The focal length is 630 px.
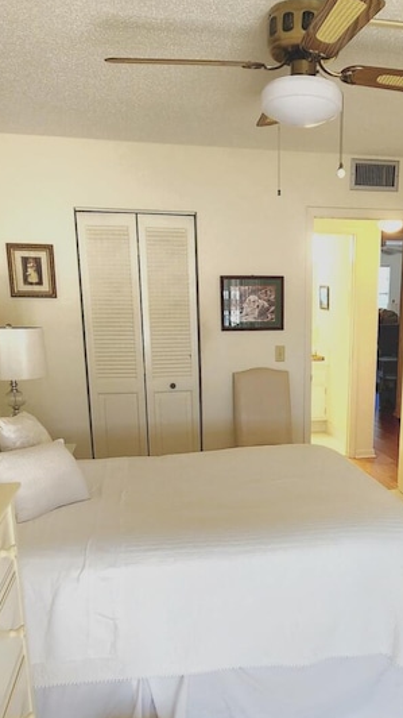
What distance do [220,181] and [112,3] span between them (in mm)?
2030

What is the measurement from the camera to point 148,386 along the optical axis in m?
4.46

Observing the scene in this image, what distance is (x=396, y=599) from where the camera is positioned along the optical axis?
1986 millimetres

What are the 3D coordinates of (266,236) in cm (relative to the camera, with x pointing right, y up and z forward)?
(47, 81, 449)

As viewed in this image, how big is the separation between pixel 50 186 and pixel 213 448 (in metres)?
1.99

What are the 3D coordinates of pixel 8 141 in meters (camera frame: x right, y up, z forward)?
(-1.13, 1.27, 4.28)

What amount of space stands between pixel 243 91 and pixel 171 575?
7.72 feet

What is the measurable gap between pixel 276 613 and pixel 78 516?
2.67 ft

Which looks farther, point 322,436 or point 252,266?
point 322,436

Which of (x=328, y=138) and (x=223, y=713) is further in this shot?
(x=328, y=138)

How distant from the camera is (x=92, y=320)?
14.4 feet

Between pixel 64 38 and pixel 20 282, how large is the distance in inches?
72.9

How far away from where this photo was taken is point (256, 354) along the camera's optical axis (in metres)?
4.54

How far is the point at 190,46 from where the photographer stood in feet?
9.22

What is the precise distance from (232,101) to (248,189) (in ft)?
3.53

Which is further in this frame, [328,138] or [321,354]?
[321,354]

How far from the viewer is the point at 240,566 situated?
196cm

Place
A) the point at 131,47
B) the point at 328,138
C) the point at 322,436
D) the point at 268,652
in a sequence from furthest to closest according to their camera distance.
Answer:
the point at 322,436
the point at 328,138
the point at 131,47
the point at 268,652

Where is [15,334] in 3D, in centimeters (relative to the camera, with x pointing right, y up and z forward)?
(-93, 9, 346)

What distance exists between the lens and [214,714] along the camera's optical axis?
206cm

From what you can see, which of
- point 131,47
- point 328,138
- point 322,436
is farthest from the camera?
point 322,436

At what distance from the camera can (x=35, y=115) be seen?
3.83m

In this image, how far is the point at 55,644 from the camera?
194 cm
